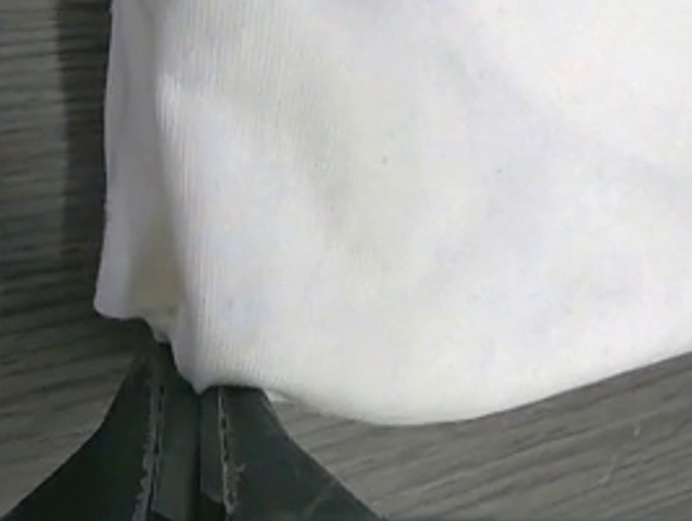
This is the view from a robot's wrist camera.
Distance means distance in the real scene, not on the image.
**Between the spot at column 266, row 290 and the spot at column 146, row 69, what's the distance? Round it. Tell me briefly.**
About 3 cm, straight-line.

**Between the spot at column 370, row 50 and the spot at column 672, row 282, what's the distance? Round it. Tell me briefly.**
About 7 cm, straight-line.

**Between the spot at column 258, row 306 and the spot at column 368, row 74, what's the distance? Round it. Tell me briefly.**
About 4 cm, straight-line.

